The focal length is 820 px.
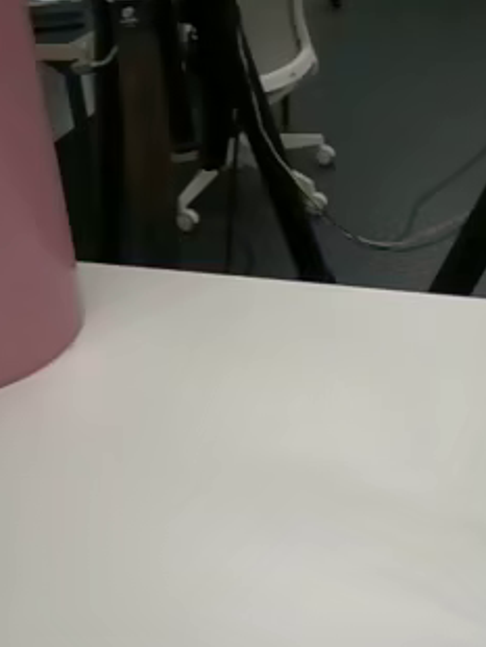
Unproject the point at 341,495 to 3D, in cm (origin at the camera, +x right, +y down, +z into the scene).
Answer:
(4.5, 7.9, 37.1)

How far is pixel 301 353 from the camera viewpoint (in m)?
0.47

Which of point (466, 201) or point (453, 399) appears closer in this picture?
point (453, 399)

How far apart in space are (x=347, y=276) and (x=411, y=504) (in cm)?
190.9

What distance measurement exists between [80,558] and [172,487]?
5.5 centimetres

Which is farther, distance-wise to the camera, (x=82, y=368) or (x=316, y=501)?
(x=82, y=368)

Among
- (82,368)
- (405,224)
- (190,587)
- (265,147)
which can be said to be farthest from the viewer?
(405,224)

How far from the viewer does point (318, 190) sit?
2736 millimetres

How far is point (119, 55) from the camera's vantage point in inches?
32.88

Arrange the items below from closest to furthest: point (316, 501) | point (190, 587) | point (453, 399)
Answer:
point (190, 587)
point (316, 501)
point (453, 399)

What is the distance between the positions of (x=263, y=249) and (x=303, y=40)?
2.223 ft

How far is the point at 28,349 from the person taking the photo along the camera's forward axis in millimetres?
459

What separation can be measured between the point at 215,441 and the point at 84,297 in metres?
0.17

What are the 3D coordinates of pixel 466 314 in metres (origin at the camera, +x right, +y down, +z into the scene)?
(0.135, -0.005, 0.491)

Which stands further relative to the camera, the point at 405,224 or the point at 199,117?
the point at 405,224

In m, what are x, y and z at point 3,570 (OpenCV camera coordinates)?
(-0.102, 0.105, 0.346)

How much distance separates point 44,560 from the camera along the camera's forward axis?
1.146 feet

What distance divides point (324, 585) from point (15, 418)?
0.636ft

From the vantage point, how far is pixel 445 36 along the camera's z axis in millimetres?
4259

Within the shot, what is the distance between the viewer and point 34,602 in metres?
0.33

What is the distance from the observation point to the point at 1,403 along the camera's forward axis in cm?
44.6

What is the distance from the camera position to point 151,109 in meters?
0.84

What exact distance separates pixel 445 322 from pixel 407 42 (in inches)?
158.78
